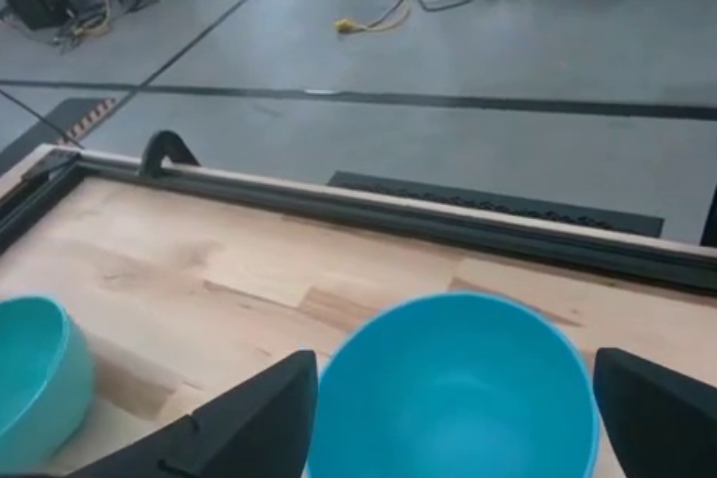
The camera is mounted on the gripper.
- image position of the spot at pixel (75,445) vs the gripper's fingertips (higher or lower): lower
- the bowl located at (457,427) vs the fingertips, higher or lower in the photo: lower
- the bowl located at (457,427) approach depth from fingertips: 16.1cm
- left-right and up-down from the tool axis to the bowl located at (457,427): 1.8cm to the right, 13.7cm down
